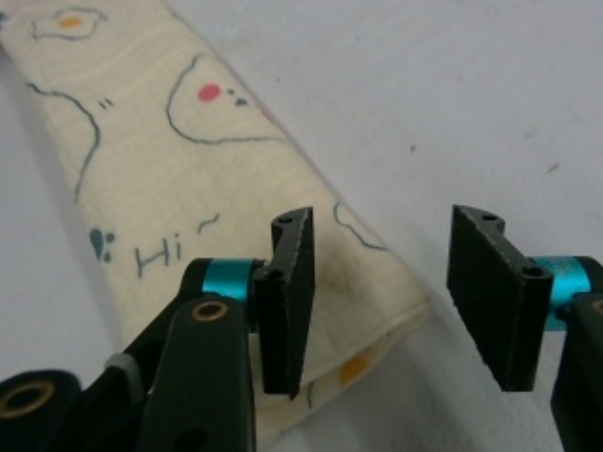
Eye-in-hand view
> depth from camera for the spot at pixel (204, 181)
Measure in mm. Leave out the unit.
130
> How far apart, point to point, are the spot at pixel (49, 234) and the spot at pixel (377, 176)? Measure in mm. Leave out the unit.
124
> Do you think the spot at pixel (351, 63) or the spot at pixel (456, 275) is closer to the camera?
spot at pixel (456, 275)
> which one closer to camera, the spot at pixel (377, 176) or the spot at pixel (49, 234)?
spot at pixel (377, 176)
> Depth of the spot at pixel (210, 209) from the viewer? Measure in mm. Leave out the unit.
122
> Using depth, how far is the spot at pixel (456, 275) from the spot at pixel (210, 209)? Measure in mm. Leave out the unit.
71
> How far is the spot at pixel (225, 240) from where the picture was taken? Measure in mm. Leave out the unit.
113
